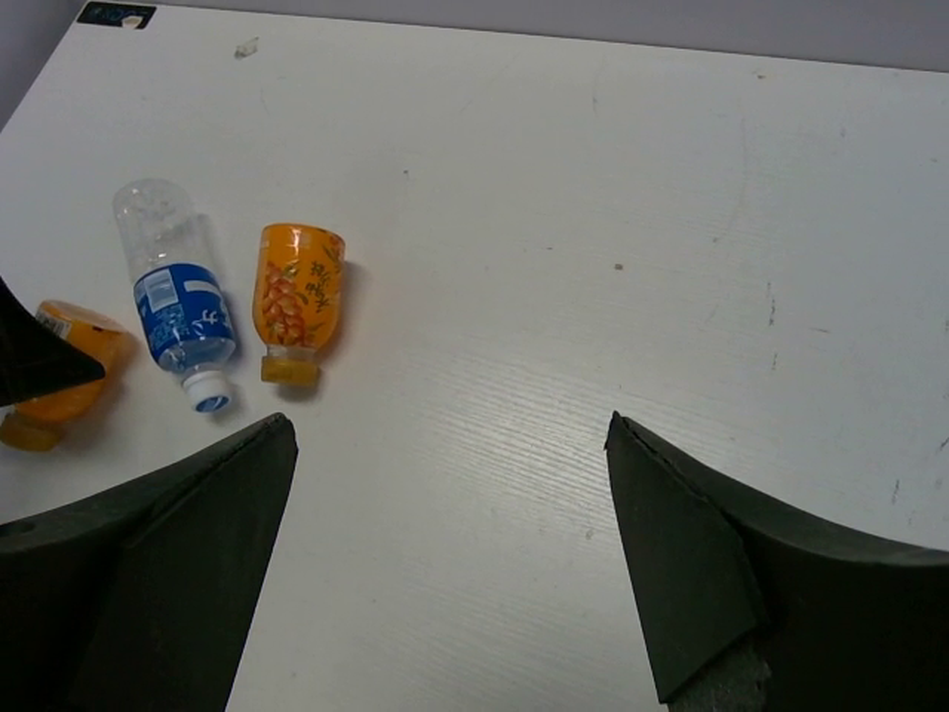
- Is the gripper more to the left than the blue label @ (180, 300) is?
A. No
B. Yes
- A
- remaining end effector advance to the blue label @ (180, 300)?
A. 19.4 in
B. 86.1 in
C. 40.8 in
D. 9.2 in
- D
